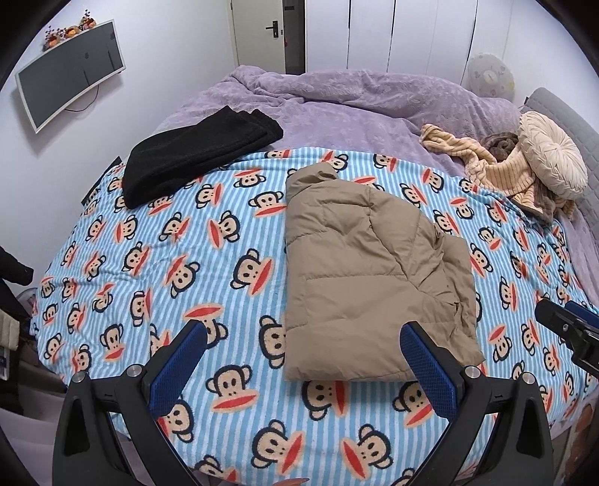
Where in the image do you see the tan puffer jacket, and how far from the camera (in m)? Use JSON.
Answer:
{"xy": [370, 269], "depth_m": 0.286}

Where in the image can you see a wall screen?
[71,78]

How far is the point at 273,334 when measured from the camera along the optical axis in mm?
343

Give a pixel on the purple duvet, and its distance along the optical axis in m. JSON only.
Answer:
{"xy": [356, 100], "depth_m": 0.801}

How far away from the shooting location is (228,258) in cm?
40.9

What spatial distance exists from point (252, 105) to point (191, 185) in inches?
18.24

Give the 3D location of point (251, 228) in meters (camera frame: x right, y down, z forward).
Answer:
(-0.099, -0.053, 0.441)

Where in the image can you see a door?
[261,29]

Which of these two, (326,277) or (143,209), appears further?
(143,209)

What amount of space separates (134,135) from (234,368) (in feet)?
5.618

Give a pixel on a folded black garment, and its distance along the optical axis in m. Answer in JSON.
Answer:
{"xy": [195, 149], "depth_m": 0.532}

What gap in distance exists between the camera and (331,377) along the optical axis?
0.761 ft

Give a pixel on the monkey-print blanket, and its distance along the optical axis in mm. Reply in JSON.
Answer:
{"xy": [149, 261], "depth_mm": 405}

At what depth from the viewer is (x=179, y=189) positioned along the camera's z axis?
0.510 m

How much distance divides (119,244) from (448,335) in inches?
25.75

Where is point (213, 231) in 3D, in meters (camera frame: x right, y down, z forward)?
(-0.177, -0.049, 0.437)

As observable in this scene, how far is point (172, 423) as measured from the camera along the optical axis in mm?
232

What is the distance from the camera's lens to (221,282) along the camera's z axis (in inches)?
15.16

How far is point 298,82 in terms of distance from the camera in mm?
758

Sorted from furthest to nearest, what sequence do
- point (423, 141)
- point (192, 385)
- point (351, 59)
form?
point (351, 59) → point (423, 141) → point (192, 385)

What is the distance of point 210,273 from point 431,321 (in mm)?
360

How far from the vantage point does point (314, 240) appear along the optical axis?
318mm

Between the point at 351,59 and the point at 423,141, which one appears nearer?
the point at 423,141
